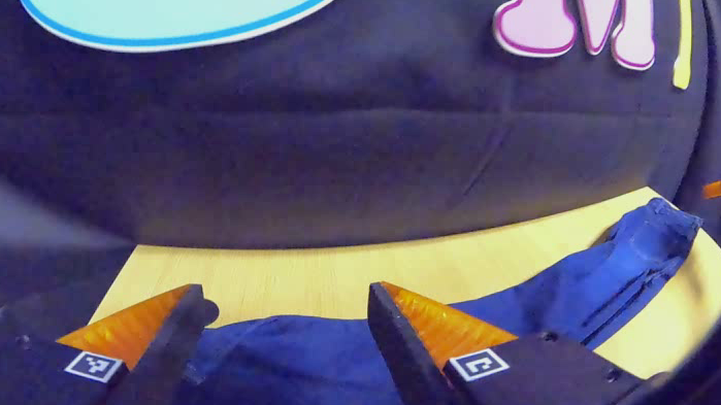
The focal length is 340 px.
The difference in camera distance, the spot at pixel 208,235 minus the black cloth wall @ 248,158, is 12.0 centimetres.
Relative to the camera, the spot at pixel 335,150 sits at a depth of 31.9 centimetres.
The distance between the camera and the spot at pixel 188,87 comes out to 22.2 centimetres.
Depth comparison of the light wooden table @ 288,276 and the spot at pixel 308,184: the farther is the light wooden table @ 288,276.
The distance of the black cloth wall @ 248,158 from the spot at pixel 523,89 is about 29.8 centimetres.
The photo places the spot at pixel 463,102 at a depth of 29.9 centimetres.
The depth of the spot at pixel 554,226 is 57.0 centimetres.
The spot at pixel 523,89 sits 30.1 centimetres from the camera.
